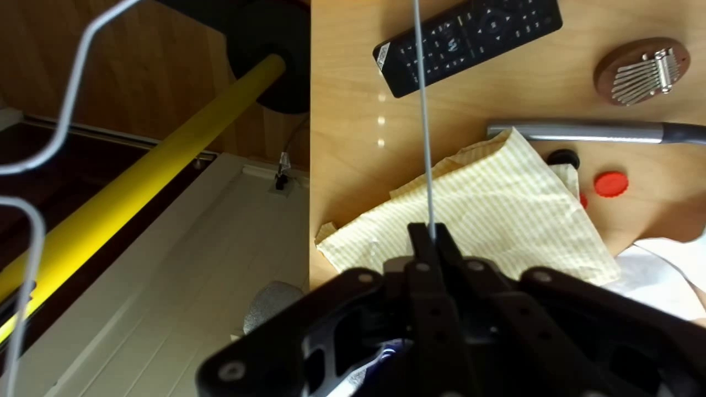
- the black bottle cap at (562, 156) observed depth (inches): 17.4
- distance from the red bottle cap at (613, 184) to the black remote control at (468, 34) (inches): 9.9
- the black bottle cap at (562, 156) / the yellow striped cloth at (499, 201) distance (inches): 3.2
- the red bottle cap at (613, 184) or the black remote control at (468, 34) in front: black remote control
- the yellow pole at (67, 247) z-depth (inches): 23.1
